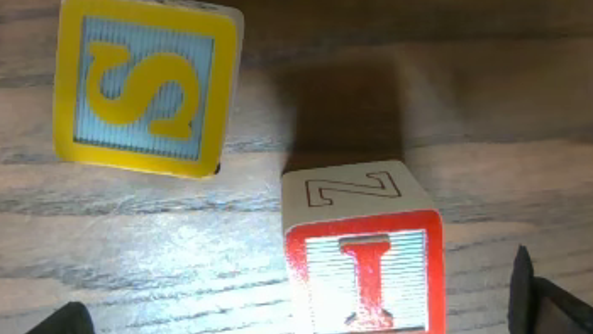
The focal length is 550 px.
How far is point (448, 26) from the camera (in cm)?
12.5
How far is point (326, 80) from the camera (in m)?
0.127
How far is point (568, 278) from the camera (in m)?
0.143
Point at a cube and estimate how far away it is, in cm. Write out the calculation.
Position in the image: (148, 61)
Endpoints: (55, 69), (233, 95)
Span in pixels = √((233 - 55)² + (95 - 69)²) = 180 px
Physical span ≈ 3.1 cm
Distance from the camera = focal length × physical span / span in pixels = 550 × 3.1 / 180 = 9.5 cm
